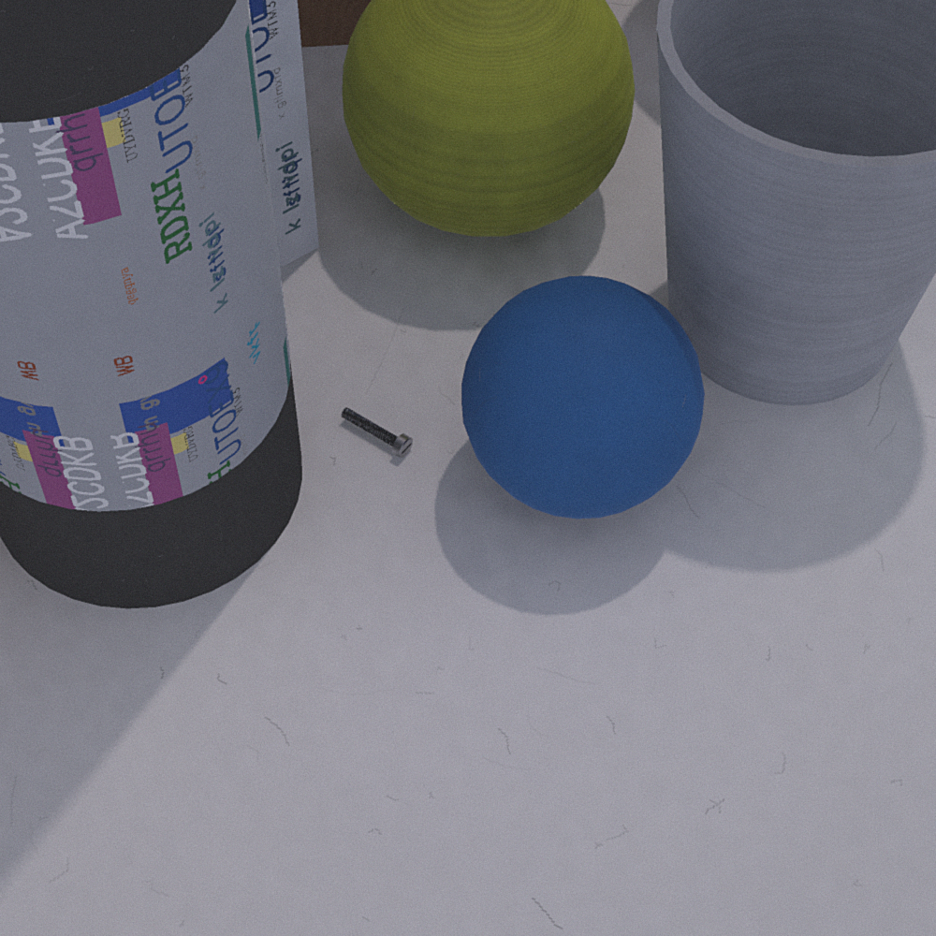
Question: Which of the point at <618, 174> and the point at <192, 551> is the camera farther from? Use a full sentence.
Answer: Measured from the camera, the farther of the point at <618, 174> and the point at <192, 551> is the point at <618, 174>.

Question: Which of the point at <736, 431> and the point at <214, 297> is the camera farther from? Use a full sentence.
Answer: Measured from the camera, the farther of the point at <736, 431> and the point at <214, 297> is the point at <736, 431>.

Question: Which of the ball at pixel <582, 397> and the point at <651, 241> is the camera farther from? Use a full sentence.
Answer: Measured from the camera, the farther of the ball at pixel <582, 397> and the point at <651, 241> is the point at <651, 241>.

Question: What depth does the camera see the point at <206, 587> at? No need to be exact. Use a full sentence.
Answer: Judging by eye, the point at <206, 587> is 396mm from the camera.

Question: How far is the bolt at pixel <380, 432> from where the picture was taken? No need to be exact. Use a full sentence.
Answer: The bolt at pixel <380, 432> appears at a camera distance of 421mm.

